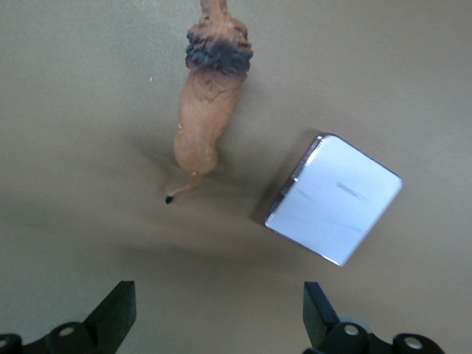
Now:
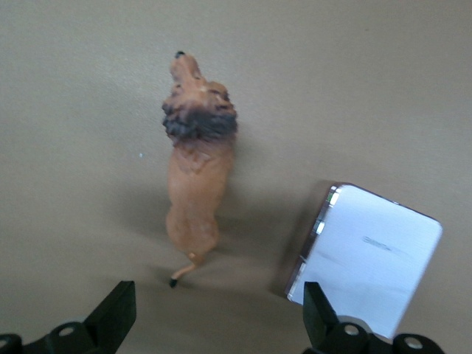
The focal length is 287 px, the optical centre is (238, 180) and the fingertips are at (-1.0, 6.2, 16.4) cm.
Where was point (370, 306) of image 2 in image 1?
[331, 239]
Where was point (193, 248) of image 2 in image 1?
[196, 167]
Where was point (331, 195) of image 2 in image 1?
[317, 143]
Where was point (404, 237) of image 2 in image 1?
[370, 187]
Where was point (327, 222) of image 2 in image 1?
[310, 165]
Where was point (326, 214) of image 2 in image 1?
[309, 159]
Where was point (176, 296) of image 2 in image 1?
[170, 213]
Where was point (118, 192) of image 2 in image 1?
[125, 111]
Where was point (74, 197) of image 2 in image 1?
[83, 110]
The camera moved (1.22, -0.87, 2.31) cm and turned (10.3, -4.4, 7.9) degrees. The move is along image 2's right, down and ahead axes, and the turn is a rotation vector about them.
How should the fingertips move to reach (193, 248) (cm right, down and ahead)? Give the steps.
In image 1: (196, 167)
Lens distortion: small
Without the rotation = (196, 167) rotated by (-10.3, 4.4, -7.9) degrees = (220, 223)
Parallax in x = 220 - 193 = 27 px
Pixels from centre = 220 - 238 = -18 px
Depth = (focal length * move right - pixels from centre * move ahead) / parallax = (287 * 1.22 - (-18) * 2.31) / 27 = (350.14 - (-41.58)) / 27 = 391.72 / 27 = 14.5 cm
Right of the camera = (x - centre x) * depth / focal length = (193 - 238) * 14.5 / 287 = -2.3 cm
Down from the camera = (y - centre y) * depth / focal length = (248 - 180) * 14.5 / 287 = 3.4 cm
From the fingertips = (right, down, depth) - fingertips = (-2.3, 3.4, 14.5) - (-1.0, 6.2, 16.4) = (-1.3, -2.8, -1.9) cm
Between the fingers? no
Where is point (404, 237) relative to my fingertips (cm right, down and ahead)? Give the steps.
In image 1: (370, 187)
Lens distortion: small, but there's too little parallax to triangulate reliably
Estimated depth ~ 18.4 cm
Right of the camera ~ 10.8 cm
Down from the camera ~ 3.7 cm
From the fingertips = (right, down, depth) - fingertips = (10.8, 3.7, 18.4) - (-1.0, 6.2, 16.4) = (11.8, -2.5, 2.0) cm
Between the fingers? no
